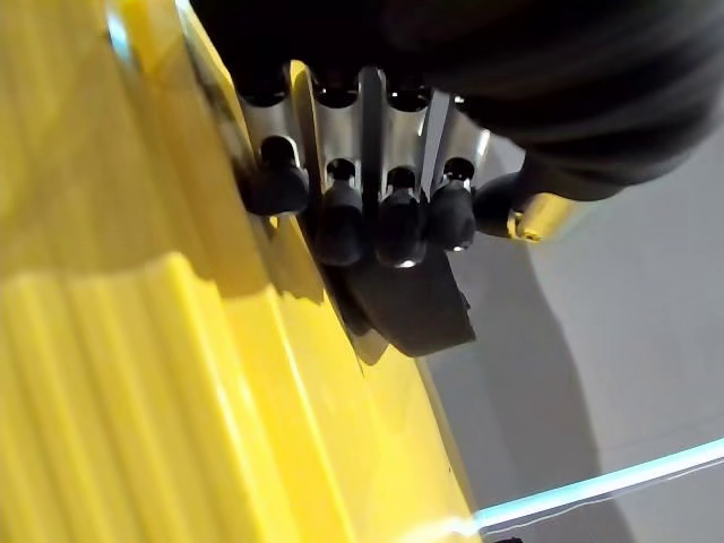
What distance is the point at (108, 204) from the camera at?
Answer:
70 mm, roughly.
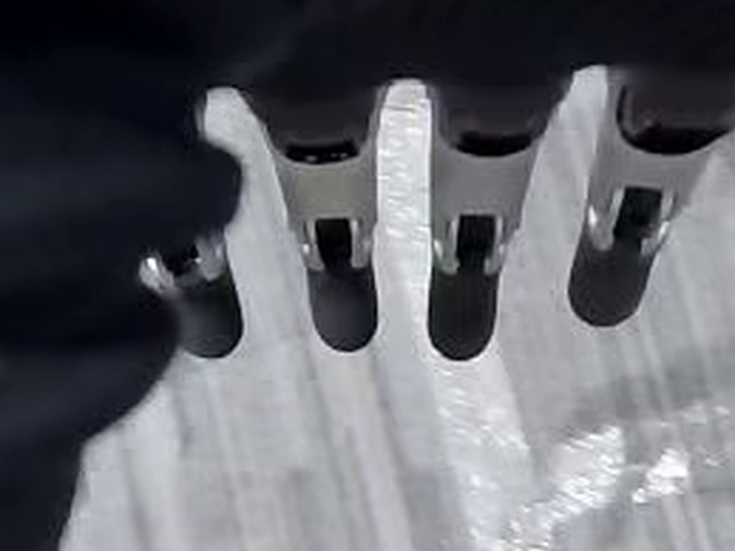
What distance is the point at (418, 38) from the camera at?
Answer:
93 mm, roughly.
